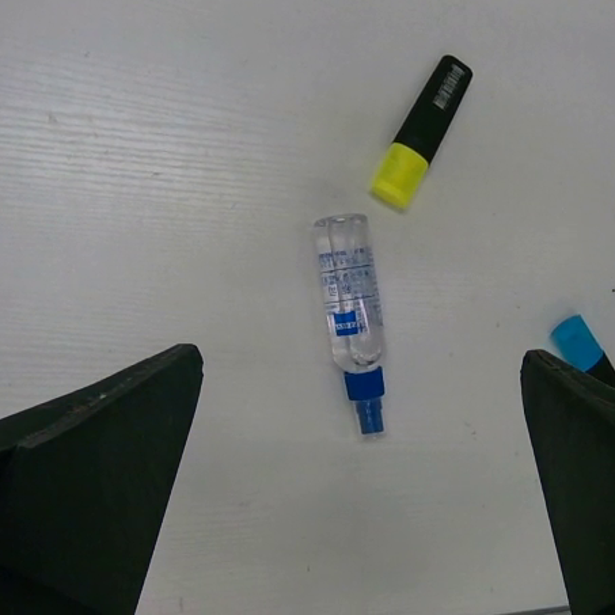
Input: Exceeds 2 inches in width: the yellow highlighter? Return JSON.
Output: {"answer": false}
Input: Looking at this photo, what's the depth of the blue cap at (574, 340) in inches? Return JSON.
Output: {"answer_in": 14.0}
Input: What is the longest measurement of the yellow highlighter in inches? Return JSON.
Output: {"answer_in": 4.1}
